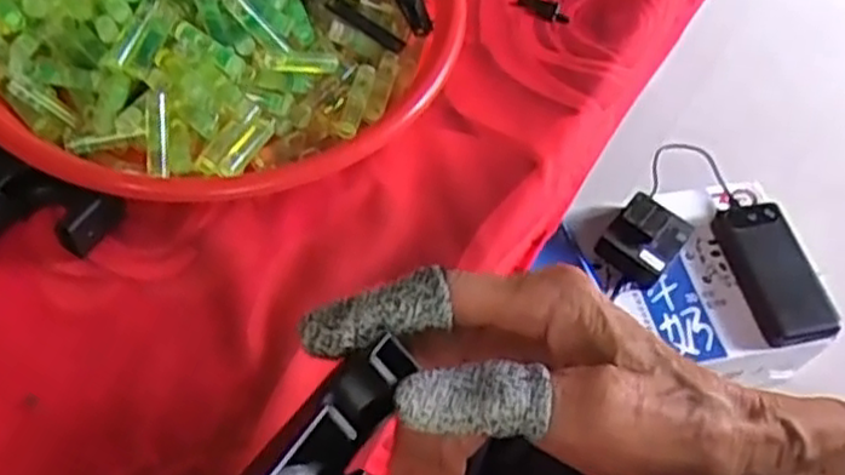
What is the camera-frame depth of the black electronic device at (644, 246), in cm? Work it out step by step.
Edge pixels: (673, 212), (622, 277)
Actual size across the view ~ 8.3 cm
Apparent size = sqrt((673 - 622)**2 + (277 - 212)**2) = 83 px
Focal length ~ 830 px
Distance from the camera = focal length * actual size / apparent size = 830 * 8.3 / 83 = 83.0 cm
